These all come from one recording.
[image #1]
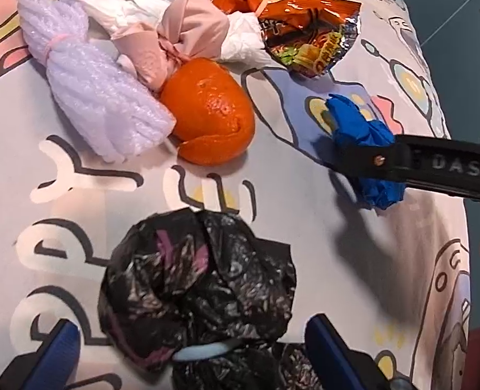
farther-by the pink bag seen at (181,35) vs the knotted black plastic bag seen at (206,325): 66 mm
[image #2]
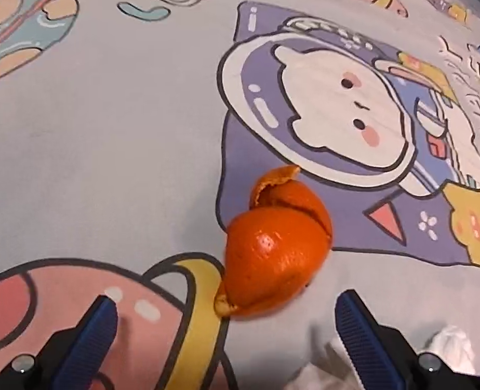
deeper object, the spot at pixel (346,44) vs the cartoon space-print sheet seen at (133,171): the spot at pixel (346,44)
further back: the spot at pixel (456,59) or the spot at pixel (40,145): the spot at pixel (456,59)
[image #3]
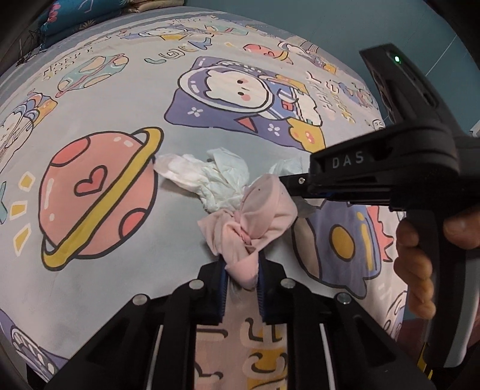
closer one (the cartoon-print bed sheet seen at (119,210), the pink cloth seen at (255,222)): the pink cloth
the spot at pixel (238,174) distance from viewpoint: 161 mm
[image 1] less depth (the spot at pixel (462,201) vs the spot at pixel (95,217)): the spot at pixel (95,217)
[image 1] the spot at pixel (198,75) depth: 162 mm
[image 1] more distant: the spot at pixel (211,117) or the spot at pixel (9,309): the spot at pixel (211,117)
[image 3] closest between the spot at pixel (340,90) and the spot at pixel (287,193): the spot at pixel (287,193)
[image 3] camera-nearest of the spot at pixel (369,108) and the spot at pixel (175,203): the spot at pixel (175,203)
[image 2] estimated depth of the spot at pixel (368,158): 213 mm
